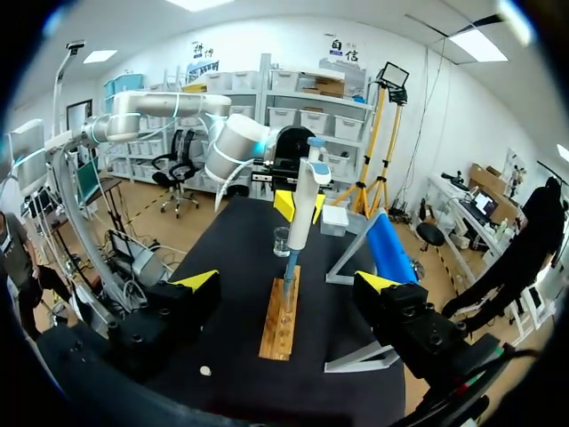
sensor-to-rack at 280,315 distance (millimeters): 351
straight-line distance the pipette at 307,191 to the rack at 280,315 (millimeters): 286
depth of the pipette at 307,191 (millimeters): 208
